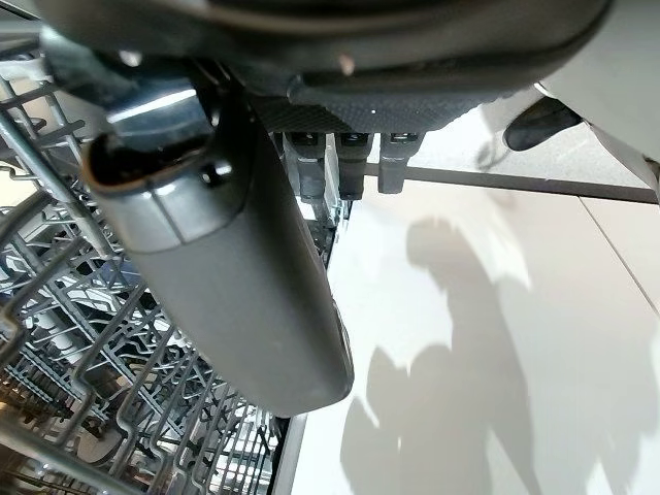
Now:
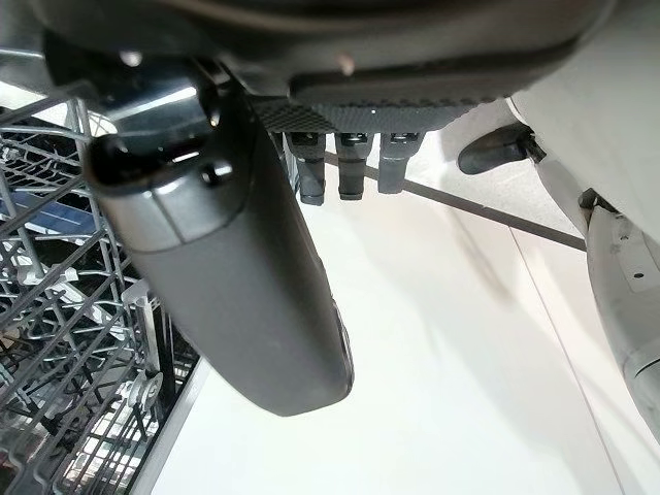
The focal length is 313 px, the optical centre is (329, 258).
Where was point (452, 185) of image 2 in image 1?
[502, 164]
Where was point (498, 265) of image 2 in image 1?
[572, 240]
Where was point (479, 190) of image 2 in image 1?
[536, 164]
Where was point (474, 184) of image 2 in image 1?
[529, 158]
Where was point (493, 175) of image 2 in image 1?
[550, 146]
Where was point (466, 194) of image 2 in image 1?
[521, 170]
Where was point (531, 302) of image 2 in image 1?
[617, 275]
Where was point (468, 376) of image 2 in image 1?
[557, 366]
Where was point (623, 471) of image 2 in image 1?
out of view
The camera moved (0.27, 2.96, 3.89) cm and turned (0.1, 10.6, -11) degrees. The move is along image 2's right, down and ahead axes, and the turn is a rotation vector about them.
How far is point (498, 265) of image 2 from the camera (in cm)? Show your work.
Match in image 1: (572, 240)
Lens distortion: small
Corrected for the turn = (572, 240) rotated by (-0.1, -10.6, 11) degrees = (489, 279)
Disparity in y = 279 - 265 = 14 px
Pixels from centre = 279 - 258 = 21 px
Depth = (focal length · move down - pixels from centre · move ahead) / disparity = (313 · 2.96 - 21 · 3.89) / 14 = (926.48 - 81.69) / 14 = 844.79 / 14 = 60.3 cm
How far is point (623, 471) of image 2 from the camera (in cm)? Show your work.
Match in image 1: out of view, so can't triangulate
Estimated depth ≈ 33.2 cm
